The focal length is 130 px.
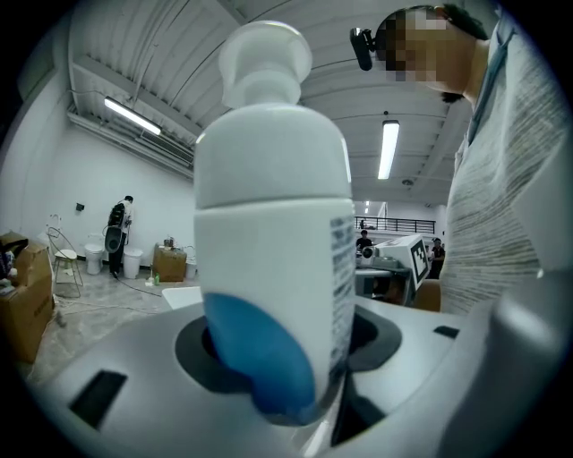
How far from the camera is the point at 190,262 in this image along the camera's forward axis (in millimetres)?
2890

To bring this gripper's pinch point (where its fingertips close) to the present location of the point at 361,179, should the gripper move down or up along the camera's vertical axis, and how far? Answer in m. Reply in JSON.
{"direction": "up", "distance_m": 1.157}

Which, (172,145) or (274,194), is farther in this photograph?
(172,145)

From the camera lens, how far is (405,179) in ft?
7.298

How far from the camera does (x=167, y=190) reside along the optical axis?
8.709ft

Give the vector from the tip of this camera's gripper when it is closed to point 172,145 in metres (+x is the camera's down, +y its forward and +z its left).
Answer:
(-1.747, 1.880, 2.333)

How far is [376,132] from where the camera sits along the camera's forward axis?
146.9cm

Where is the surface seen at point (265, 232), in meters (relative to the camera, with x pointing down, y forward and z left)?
(0.001, 0.042, 0.007)

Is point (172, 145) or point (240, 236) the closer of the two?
point (240, 236)

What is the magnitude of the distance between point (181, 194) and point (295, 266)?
4140 mm

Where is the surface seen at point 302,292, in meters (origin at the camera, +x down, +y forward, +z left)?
(0.022, 0.042, -0.005)

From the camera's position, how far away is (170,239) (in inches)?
99.57

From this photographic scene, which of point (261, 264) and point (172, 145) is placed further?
point (172, 145)

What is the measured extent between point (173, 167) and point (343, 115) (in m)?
3.566

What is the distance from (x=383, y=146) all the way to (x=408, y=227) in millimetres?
8175

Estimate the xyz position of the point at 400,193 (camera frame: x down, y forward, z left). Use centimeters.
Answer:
(-86.3, 271.0, -282.0)

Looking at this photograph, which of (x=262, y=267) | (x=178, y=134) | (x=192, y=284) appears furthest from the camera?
(x=192, y=284)

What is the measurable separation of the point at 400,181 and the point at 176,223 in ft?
17.811

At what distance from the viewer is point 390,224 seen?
7633 millimetres

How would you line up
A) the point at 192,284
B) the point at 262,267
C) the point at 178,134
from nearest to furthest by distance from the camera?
the point at 262,267, the point at 178,134, the point at 192,284

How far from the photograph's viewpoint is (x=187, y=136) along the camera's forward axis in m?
1.983

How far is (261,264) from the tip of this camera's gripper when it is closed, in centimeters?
8.2

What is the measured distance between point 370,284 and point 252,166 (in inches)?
6.83

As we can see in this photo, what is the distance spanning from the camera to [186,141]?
213.8 cm

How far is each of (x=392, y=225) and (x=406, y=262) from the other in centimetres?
999.2

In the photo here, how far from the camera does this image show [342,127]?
1560mm

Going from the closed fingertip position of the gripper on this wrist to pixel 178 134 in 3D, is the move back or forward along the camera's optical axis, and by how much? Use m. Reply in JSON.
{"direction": "forward", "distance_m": 1.795}
